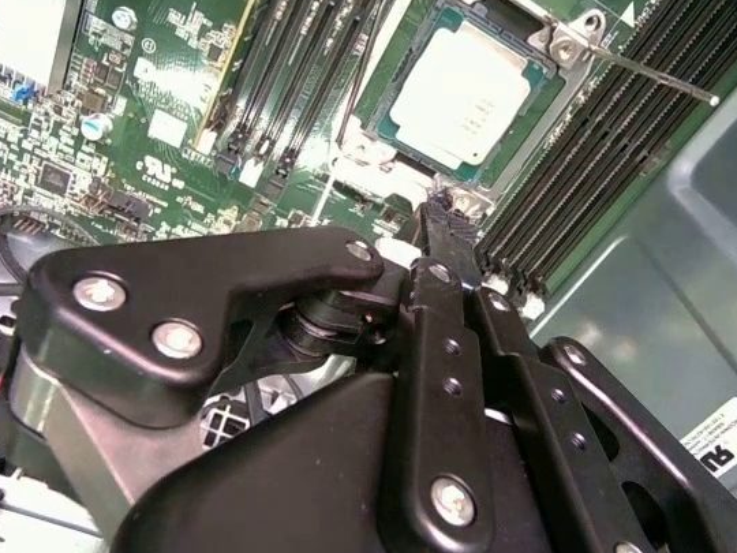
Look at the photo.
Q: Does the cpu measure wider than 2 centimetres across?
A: yes
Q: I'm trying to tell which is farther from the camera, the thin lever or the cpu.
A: the cpu
